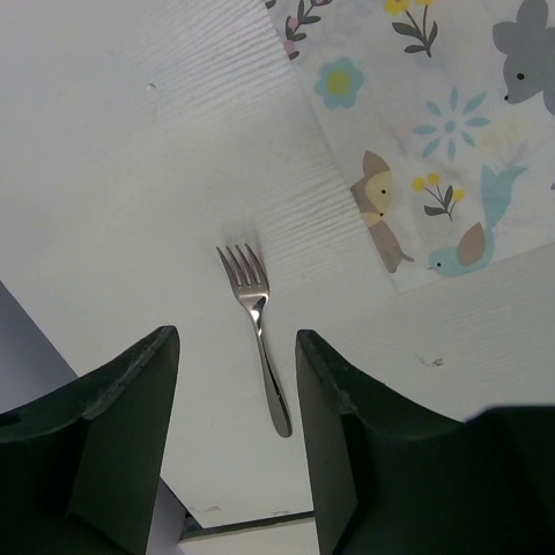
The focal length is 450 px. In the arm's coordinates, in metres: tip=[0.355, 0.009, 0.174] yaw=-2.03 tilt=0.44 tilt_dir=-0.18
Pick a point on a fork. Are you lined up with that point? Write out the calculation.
Fork: pixel (246, 274)
Going straight down, the gripper lands at: (277, 202)
Offset right in the image ≈ -0.021 m
Offset up in the image ≈ -0.053 m
Image right, in the arm's axes = (cos(yaw), sin(yaw)) = (cos(-2.03), sin(-2.03)) = (-0.443, -0.896)
Image up, in the arm's axes = (-sin(yaw), cos(yaw)) = (0.896, -0.443)
Move = offset right × image right + offset up × image up = -0.021 × (-0.443, -0.896) + (-0.053) × (0.896, -0.443) = (-0.038, 0.042) m
Goal = tip + move = (0.355, 0.009) + (-0.038, 0.042) = (0.317, 0.051) m
Distance to move = √((-0.038)² + 0.042²) = 0.057 m
Lined up (within 0.02 m)? 0.057 ≥ 0.02, so no
